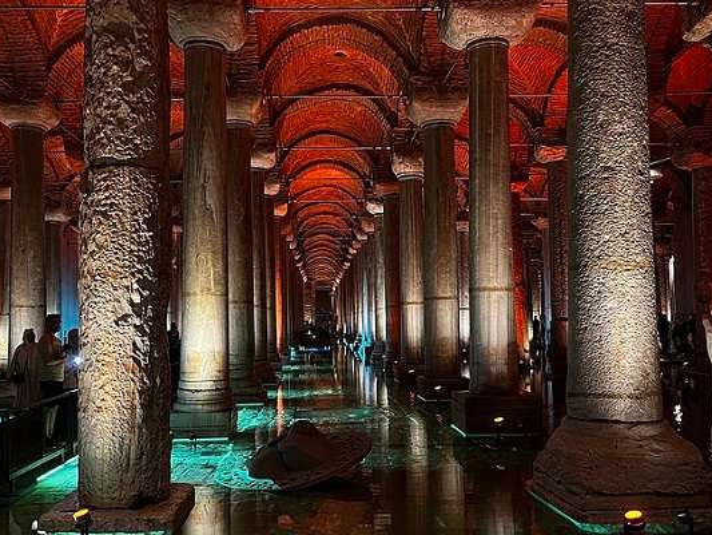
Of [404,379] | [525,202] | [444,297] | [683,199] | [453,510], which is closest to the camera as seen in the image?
[453,510]

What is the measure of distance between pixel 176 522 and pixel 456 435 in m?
5.40

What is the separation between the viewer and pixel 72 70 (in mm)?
16082

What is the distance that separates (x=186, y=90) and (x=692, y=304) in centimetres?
1741

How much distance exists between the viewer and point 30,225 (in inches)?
532

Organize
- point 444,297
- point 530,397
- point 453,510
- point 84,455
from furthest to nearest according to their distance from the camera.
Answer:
point 444,297 > point 530,397 > point 453,510 > point 84,455

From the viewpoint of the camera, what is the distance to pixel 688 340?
68.3 feet

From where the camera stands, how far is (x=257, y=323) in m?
18.4

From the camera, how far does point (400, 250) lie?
19.9 meters

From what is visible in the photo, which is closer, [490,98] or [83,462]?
[83,462]

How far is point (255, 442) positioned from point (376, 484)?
9.93 feet

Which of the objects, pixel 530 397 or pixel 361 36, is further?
pixel 361 36

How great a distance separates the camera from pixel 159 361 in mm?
5435

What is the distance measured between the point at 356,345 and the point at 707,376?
2302 centimetres

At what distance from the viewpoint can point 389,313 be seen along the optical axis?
21.6m

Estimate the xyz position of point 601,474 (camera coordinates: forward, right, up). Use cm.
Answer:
(563, 178, -150)

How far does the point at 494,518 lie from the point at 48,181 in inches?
841

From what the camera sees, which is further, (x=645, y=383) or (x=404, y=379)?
(x=404, y=379)

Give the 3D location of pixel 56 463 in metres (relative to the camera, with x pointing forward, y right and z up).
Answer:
(8.15, -3.22, -2.11)

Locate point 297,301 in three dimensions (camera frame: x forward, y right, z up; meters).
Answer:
(46.27, -3.56, -2.06)

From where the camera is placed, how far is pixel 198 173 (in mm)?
10124

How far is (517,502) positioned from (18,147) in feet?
37.0

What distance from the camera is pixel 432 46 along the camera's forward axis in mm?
13678
